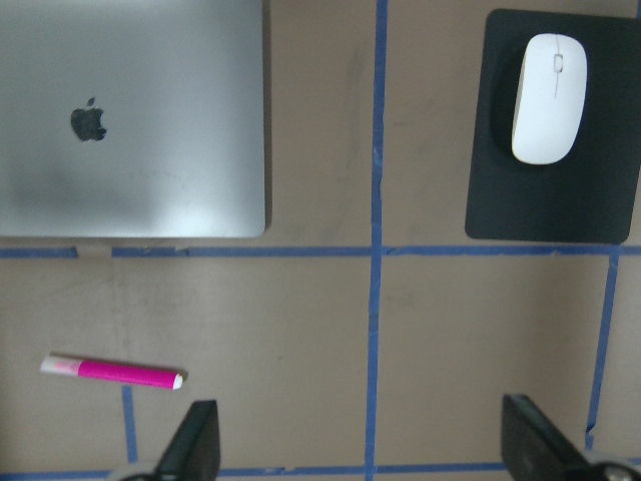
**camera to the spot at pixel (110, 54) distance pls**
~40.0 cm.

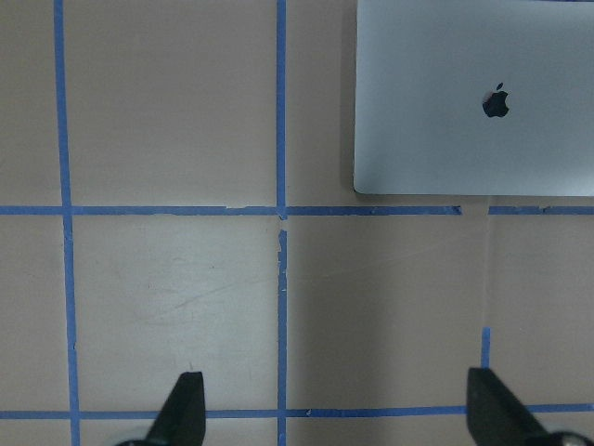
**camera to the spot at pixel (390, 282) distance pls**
~49.9 cm.

